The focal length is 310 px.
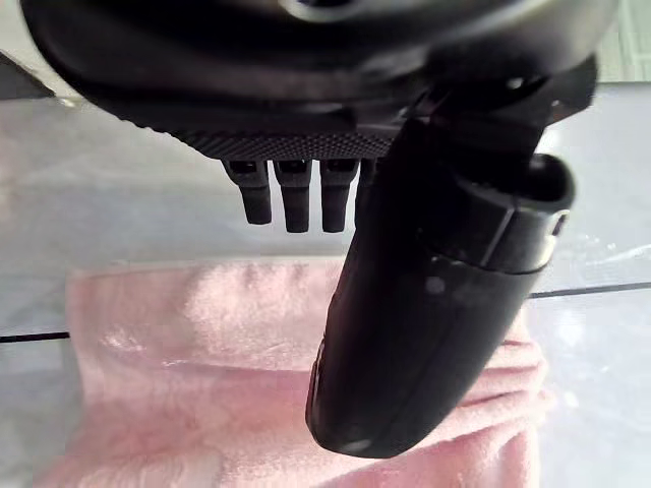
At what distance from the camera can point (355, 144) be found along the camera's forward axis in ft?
0.23

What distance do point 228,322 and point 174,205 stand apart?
0.449 ft

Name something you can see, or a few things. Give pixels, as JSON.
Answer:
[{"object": "cloth", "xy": [204, 345]}]

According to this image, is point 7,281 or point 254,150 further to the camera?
point 7,281

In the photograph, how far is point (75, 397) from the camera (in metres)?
0.24

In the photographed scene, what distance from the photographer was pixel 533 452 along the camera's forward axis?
0.763 feet

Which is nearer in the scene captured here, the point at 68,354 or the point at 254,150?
the point at 254,150

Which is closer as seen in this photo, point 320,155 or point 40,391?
point 320,155

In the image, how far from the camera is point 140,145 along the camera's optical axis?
0.30m

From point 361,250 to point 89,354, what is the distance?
28.1 centimetres

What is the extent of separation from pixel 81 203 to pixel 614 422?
1.894 ft

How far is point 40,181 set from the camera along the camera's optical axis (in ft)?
0.96

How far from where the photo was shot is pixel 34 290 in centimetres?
28.4

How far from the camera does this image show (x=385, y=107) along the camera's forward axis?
0.05m

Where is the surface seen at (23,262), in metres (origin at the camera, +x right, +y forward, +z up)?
(-0.296, 0.286, -0.006)

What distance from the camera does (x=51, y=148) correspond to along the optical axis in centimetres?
29.4

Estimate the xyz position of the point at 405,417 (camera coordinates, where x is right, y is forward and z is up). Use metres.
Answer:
(0.015, 0.073, -0.038)

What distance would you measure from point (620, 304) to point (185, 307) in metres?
0.43
